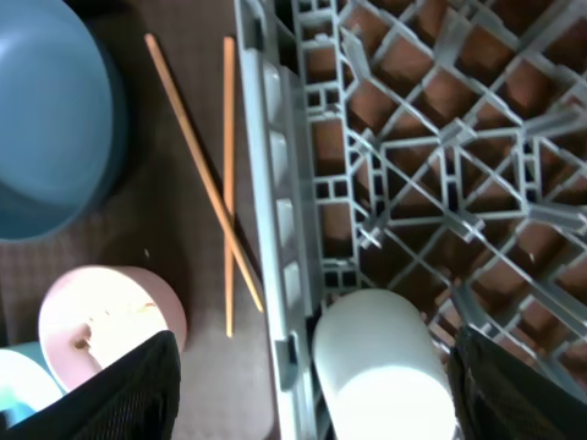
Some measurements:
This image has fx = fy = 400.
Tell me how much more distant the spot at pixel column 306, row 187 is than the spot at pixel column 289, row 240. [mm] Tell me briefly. About 38 mm.
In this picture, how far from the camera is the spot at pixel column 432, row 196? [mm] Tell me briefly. Approximately 271 mm.
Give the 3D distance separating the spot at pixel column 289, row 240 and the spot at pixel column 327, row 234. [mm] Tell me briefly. ~70 mm
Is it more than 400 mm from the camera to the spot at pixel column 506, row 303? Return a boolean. False
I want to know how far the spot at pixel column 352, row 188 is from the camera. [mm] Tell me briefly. Looks like 286 mm.
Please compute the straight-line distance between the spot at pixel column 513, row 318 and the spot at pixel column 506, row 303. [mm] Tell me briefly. They're about 17 mm apart.
